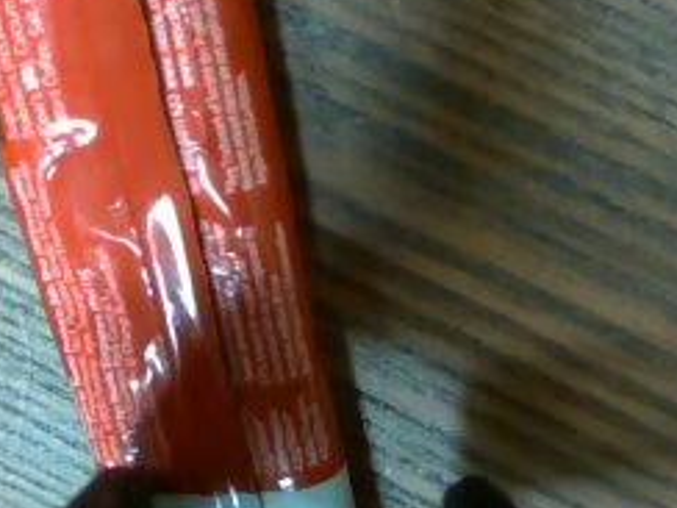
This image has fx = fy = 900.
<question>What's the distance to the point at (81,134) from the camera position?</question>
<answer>8.8 cm.</answer>
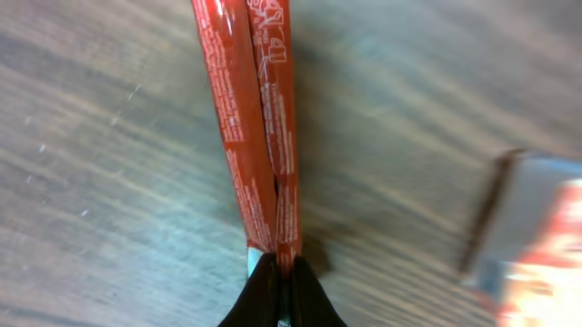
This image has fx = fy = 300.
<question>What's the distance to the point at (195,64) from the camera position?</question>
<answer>9.4 cm.</answer>
